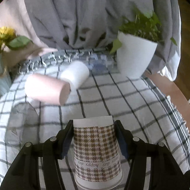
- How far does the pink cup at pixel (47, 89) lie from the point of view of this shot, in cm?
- 17.5cm
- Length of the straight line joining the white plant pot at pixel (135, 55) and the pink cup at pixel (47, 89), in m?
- 0.251m
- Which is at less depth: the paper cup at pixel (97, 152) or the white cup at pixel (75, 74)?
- the paper cup
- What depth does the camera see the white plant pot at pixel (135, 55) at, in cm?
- 23.1cm
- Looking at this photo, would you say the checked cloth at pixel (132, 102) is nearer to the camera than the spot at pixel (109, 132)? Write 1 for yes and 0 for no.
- 0
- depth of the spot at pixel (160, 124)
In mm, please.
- 180mm
